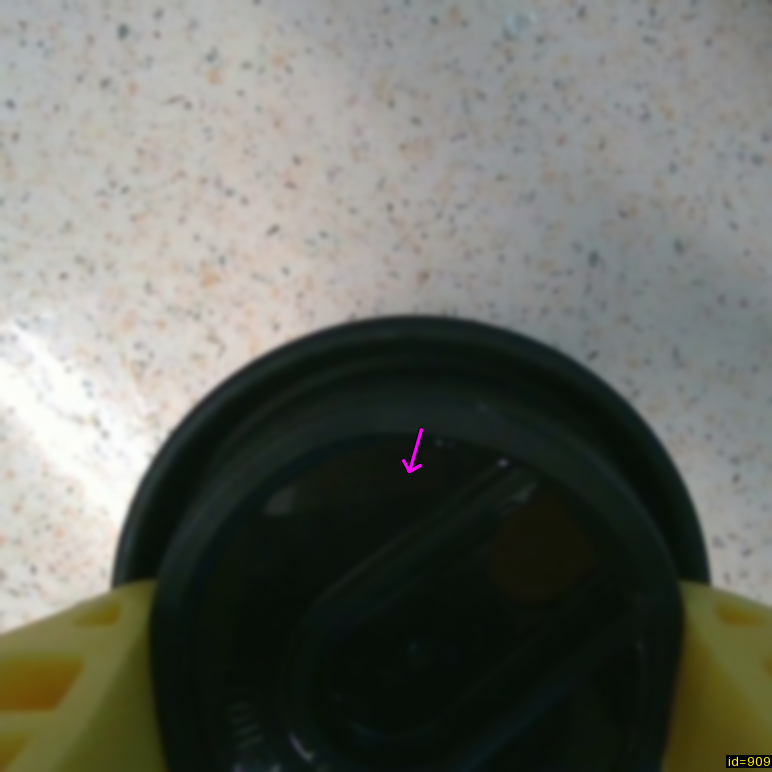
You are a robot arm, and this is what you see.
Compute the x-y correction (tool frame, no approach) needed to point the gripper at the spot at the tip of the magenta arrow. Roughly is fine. 2 millimeters to the left / 25 millimeters up
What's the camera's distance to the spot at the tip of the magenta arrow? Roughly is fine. approx. 83 millimeters
